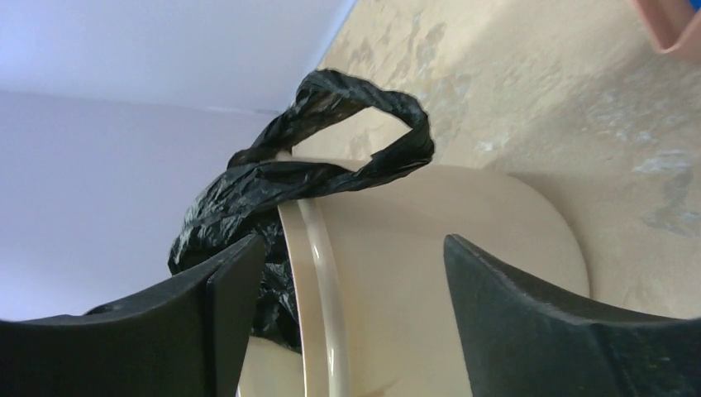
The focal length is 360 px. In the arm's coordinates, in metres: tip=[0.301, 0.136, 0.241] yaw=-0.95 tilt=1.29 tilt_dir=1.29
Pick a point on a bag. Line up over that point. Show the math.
Bag: pixel (232, 211)
Spot straight below the gripper: (651, 219)
Gap right in the picture ≈ -0.038 m
Gap up in the picture ≈ 0.012 m
Picture right, in the arm's axes = (cos(yaw), sin(yaw)) = (cos(-0.95), sin(-0.95)) = (0.582, -0.813)
Picture up, in the arm's axes = (-sin(yaw), cos(yaw)) = (0.813, 0.582)
Move = gap right × picture right + gap up × picture up = -0.038 × (0.582, -0.813) + 0.012 × (0.813, 0.582) = (-0.012, 0.038) m
Goal = tip + move = (0.301, 0.136) + (-0.012, 0.038) = (0.289, 0.174) m
Length of the move = √((-0.012)² + 0.038²) = 0.040 m
Lined up before moving (within 0.02 m)? 0.040 ≥ 0.02, so no
